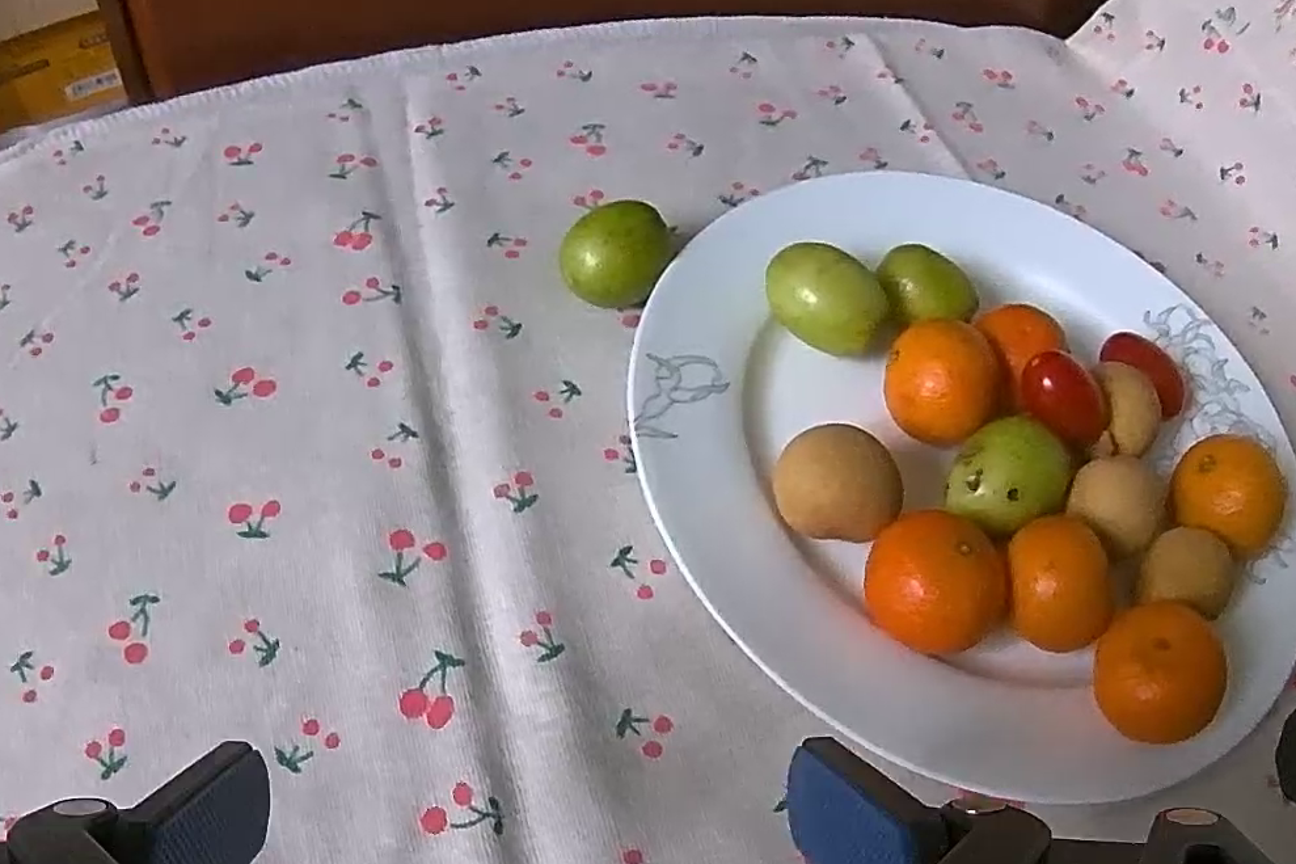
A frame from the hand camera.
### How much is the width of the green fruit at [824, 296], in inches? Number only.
1.4

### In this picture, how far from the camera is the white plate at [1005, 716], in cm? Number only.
19.7

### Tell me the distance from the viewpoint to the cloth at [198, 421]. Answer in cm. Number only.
25.8

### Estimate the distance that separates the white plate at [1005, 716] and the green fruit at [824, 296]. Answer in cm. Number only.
11.7

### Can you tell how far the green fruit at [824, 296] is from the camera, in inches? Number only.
9.6

